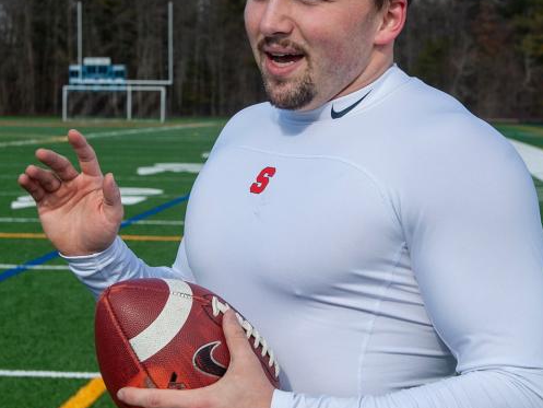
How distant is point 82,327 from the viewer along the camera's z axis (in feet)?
18.9

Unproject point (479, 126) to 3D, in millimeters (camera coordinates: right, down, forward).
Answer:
(313, -118, 1513)

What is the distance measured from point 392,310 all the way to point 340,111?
0.35 meters

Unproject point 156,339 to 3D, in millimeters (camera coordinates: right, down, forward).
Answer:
(-180, 212, 1549)

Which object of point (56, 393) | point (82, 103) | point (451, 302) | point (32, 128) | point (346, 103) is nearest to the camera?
point (451, 302)

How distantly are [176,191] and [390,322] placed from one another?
11.5 metres

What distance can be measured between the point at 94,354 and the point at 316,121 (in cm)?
380

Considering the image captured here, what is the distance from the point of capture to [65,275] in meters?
7.31

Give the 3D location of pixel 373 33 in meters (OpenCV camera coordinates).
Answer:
(0.17, -0.28, 1.62)

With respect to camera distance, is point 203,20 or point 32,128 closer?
point 32,128

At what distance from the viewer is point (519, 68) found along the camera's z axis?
61.6 metres

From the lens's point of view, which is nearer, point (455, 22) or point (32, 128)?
point (32, 128)

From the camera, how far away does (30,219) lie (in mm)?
10164

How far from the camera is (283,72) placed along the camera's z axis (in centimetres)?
163

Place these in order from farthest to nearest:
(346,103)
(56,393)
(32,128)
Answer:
(32,128)
(56,393)
(346,103)

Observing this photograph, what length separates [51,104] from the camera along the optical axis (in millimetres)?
60063

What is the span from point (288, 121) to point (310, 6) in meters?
0.24

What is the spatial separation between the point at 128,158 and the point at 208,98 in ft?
136

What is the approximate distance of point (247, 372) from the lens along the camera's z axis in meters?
1.35

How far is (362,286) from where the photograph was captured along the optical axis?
151cm

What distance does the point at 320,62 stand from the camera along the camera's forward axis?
160 centimetres

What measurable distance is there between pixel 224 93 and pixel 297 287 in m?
60.3

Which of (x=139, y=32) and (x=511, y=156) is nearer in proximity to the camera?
(x=511, y=156)
